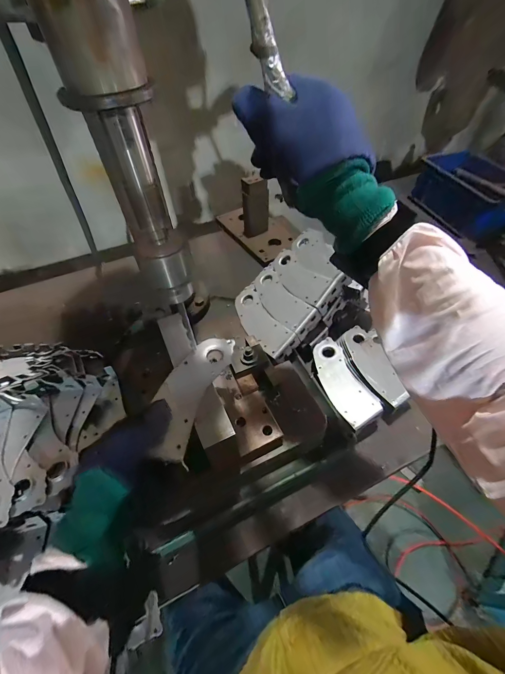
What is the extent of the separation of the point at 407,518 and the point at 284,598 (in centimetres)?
80.6

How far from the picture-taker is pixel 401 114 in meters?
1.243

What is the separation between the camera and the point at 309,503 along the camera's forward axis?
448 mm

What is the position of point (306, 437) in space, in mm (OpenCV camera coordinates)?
(87, 162, 464)

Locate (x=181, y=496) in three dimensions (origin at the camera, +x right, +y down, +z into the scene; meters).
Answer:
(-0.105, 0.236, 0.426)

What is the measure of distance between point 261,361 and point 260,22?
15.36 inches

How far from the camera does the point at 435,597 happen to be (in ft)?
3.058

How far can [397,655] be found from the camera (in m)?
0.223

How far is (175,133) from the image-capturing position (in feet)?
3.300

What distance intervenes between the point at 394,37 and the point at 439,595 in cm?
183.8

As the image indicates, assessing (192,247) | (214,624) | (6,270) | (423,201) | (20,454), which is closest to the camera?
(20,454)

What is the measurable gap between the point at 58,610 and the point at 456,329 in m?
0.378

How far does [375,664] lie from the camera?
0.747 ft

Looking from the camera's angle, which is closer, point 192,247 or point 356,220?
point 356,220

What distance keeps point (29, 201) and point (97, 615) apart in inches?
47.84

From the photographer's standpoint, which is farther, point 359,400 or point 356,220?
point 359,400

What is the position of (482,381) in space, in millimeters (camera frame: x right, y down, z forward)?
(187, 36, 234)

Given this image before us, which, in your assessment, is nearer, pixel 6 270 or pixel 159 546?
pixel 159 546

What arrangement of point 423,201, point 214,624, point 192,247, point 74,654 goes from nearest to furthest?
point 74,654 < point 214,624 < point 192,247 < point 423,201

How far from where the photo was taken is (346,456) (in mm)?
455

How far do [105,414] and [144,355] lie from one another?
122 mm

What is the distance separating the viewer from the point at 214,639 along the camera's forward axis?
471 millimetres

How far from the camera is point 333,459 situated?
45.8cm
